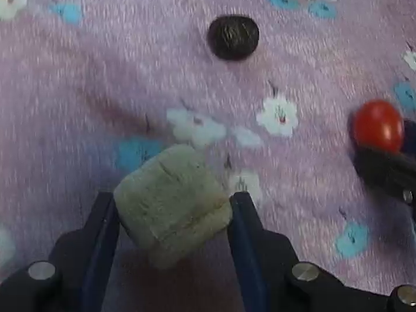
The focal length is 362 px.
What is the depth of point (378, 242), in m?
0.151
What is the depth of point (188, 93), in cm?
16.9
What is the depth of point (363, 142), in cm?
16.8
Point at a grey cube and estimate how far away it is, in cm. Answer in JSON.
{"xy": [171, 213], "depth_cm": 10.2}
